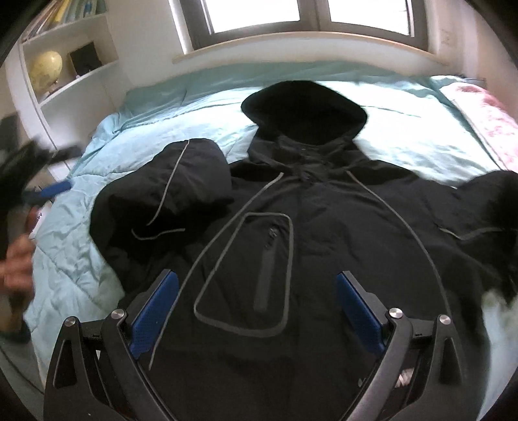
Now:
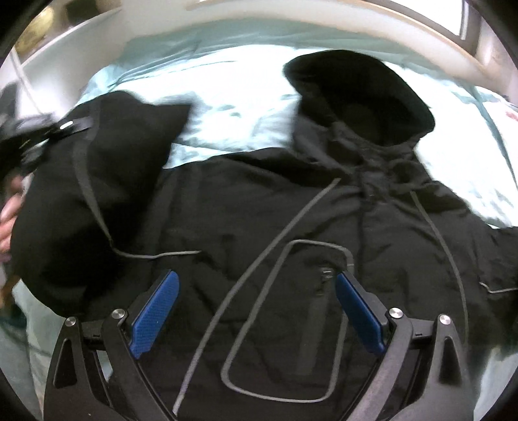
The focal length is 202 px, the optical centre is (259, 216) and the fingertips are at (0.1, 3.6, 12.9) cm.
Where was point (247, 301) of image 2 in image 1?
[215, 255]
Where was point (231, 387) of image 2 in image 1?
[199, 317]
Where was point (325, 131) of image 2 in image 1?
[273, 143]
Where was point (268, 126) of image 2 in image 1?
[236, 150]
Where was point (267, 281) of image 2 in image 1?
[229, 241]
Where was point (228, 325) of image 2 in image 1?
[201, 272]
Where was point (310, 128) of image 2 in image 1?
[261, 143]
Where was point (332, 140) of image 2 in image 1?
[277, 148]
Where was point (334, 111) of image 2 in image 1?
[280, 128]
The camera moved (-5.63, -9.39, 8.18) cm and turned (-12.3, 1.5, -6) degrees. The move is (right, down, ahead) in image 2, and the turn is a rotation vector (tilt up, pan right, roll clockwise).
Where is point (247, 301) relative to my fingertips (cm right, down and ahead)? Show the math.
Match in image 1: (215, 255)
Lens distortion: small
Corrected for the turn = (215, 255) rotated by (12.3, -1.5, 6) degrees = (209, 206)
Shift in y = 206 - 301 = -95 px
Pixels from centre = 206 - 216 = -10 px
Depth = (focal length × move down - pixels from centre × move ahead) / shift = (202 × (-9.39) - (-10) × 8.18) / (-95) = (-1896.78 - (-81.8)) / (-95) = -1814.98 / (-95) = 19.1 cm
Right of the camera ≈ -1.2 cm
Down from the camera ≈ 8.7 cm
From the fingertips = (right, down, depth) - fingertips = (-1.2, 8.7, 19.1) - (0.1, 3.6, 12.9) = (-1.3, 5.1, 6.2) cm
Between the fingers? no
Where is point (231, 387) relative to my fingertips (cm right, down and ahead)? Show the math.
Match in image 1: (199, 317)
Lens distortion: too large to triangulate
Depth ≈ 13.8 cm
Right of the camera ≈ -2.6 cm
Down from the camera ≈ 16.2 cm
From the fingertips = (right, down, depth) - fingertips = (-2.6, 16.2, 13.8) - (0.1, 3.6, 12.9) = (-2.7, 12.6, 0.9) cm
Between the fingers? no
